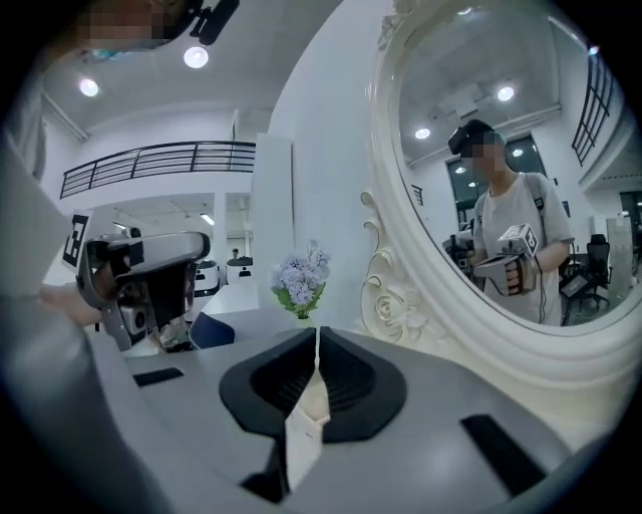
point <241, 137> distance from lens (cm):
282.9
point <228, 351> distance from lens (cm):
6.2
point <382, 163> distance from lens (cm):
24.7
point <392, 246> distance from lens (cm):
24.8
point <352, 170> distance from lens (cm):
36.3
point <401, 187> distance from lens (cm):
23.3
